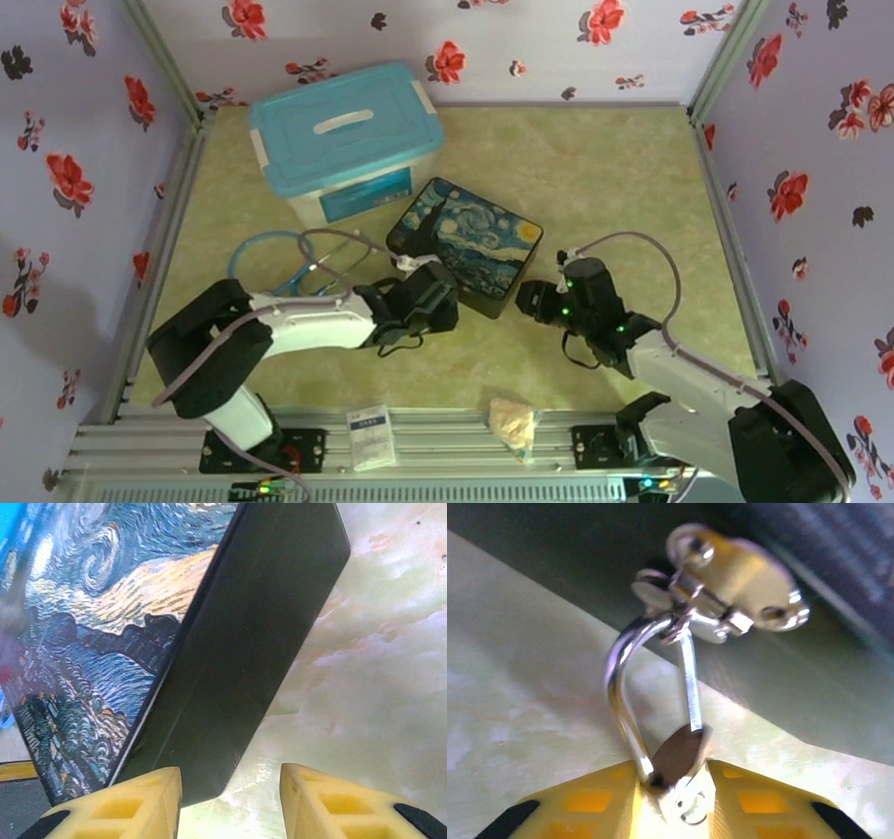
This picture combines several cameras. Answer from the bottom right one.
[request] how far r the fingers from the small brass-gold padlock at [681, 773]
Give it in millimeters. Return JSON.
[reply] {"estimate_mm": 11}
